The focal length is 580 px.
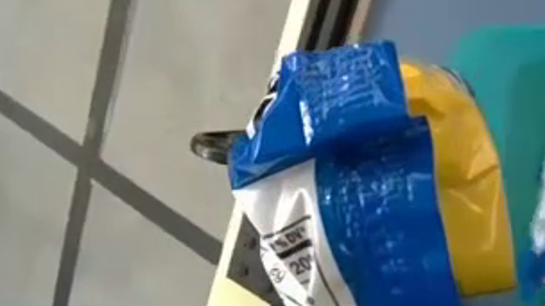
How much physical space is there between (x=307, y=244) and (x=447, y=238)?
19 millimetres

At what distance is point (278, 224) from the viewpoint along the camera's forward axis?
80 millimetres

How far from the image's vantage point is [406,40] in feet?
1.004

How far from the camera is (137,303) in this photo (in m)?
1.854

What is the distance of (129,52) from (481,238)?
5.575 feet

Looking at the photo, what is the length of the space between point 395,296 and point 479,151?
23 millimetres

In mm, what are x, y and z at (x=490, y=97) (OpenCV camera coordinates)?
(82, -21, 213)

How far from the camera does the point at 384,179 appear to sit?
0.241ft

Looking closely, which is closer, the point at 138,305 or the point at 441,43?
the point at 441,43

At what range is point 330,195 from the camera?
0.247 feet

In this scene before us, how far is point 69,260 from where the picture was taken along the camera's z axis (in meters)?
2.034

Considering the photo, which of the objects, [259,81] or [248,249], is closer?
[248,249]

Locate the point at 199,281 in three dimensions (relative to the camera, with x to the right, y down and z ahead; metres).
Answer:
(-0.204, 0.372, 1.670)

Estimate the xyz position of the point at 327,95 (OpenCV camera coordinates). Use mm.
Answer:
(8, -8, 79)

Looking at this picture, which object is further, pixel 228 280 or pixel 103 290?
pixel 103 290

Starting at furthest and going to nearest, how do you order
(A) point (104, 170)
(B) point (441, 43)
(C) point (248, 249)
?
(A) point (104, 170), (C) point (248, 249), (B) point (441, 43)

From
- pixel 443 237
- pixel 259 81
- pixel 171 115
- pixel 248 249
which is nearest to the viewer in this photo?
pixel 443 237

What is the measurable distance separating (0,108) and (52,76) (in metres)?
0.317

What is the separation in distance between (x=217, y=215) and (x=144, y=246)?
32.7cm

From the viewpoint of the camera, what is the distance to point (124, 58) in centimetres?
171.4

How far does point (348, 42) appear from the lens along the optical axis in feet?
1.064

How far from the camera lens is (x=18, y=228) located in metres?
2.162

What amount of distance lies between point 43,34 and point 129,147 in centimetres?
47.4
